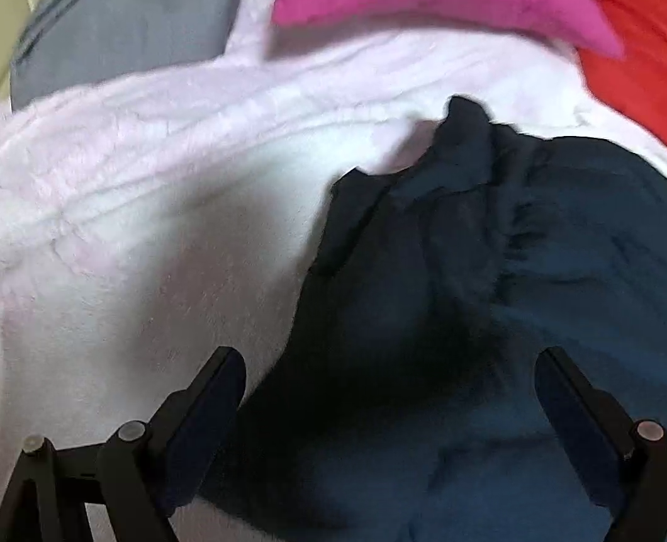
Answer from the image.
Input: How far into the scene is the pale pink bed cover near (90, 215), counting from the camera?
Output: 23 cm
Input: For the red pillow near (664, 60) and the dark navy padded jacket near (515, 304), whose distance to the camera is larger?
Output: The red pillow
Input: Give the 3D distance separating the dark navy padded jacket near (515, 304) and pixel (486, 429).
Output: 7 cm
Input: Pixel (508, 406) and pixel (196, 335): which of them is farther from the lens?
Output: Pixel (196, 335)
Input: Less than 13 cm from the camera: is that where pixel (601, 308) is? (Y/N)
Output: N
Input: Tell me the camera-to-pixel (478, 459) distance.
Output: 15 cm
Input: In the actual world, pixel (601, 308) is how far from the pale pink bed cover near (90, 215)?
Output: 34 cm
